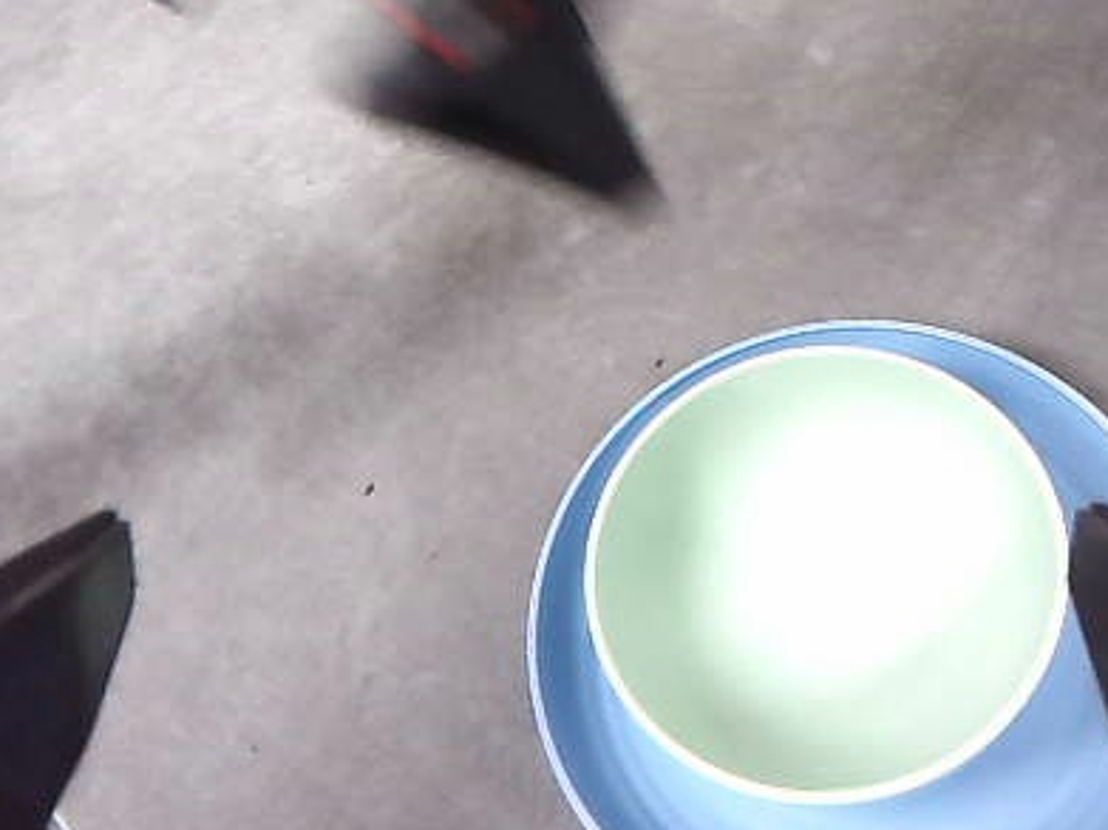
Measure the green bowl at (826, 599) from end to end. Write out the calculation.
Real size ≈ 13.8 cm
Edges: (662, 741), (995, 408)
Apparent size = sqrt((995 - 662)^2 + (741 - 408)^2) = 471 px
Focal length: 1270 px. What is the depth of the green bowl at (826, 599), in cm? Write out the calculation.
Depth = focal length * real size / apparent size = 1270 * 13.8 / 471 = 37.2 cm
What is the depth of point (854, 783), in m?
0.35
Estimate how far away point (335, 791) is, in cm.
42.3
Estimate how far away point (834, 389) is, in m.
0.41
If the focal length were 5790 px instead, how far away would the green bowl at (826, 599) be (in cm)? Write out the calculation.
Depth = focal length * real size / apparent size = 5790 * 13.8 / 471 = 169.6 cm
